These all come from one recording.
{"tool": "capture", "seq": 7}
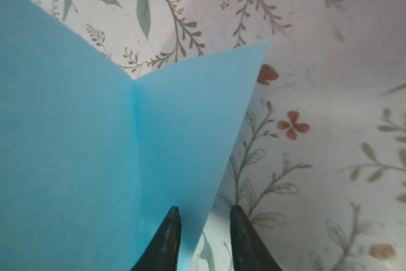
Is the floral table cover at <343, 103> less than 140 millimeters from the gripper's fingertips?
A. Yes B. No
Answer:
A
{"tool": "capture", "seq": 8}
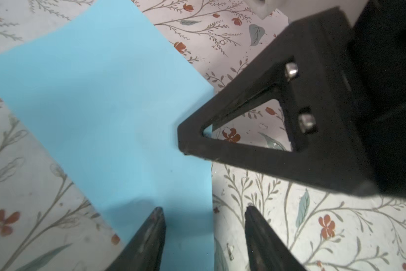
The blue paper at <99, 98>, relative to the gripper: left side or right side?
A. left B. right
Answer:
A
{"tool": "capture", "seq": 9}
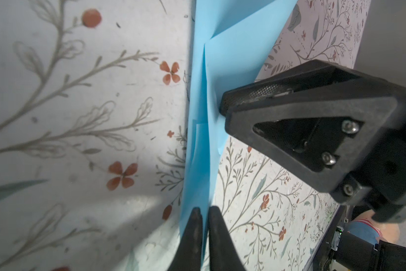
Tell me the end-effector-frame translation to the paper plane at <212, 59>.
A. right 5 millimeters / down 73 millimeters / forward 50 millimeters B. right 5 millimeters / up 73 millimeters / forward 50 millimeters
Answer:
B
